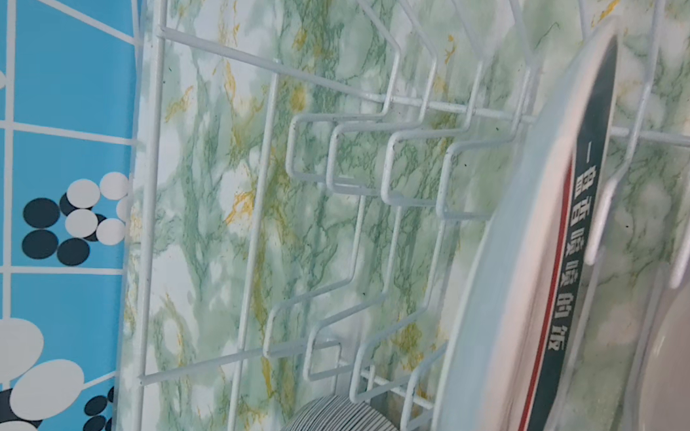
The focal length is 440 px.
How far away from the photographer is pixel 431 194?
0.25 metres

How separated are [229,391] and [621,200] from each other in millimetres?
310

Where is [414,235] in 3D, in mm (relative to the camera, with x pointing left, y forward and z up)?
(-43, 256, -11)

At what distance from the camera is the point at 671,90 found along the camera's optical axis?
176 mm

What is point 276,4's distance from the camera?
1.045 ft

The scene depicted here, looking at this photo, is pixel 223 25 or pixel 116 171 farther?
pixel 116 171

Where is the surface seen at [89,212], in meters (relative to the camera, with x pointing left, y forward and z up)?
(0.227, 0.454, 0.001)

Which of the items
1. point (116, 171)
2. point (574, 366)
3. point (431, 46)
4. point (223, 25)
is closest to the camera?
point (574, 366)

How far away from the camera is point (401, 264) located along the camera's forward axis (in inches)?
10.32

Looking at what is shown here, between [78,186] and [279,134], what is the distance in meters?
0.23

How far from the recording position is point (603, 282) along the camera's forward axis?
19.3 cm

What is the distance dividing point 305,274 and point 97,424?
343 mm

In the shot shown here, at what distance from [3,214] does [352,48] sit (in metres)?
0.32

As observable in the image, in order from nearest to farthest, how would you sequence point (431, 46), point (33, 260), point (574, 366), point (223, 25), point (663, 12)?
point (663, 12) → point (574, 366) → point (431, 46) → point (223, 25) → point (33, 260)

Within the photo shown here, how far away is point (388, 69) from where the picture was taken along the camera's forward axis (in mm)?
265

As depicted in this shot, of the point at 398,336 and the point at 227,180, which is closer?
the point at 398,336

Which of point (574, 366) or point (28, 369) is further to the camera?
point (28, 369)

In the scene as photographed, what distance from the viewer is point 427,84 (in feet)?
0.82

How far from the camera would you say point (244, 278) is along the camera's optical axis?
34.7 centimetres

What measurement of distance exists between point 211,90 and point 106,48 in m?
0.14

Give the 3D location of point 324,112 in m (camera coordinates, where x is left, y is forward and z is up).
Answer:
(0.009, 0.295, 0.062)

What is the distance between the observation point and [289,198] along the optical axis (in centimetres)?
31.6

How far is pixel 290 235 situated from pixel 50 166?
238mm
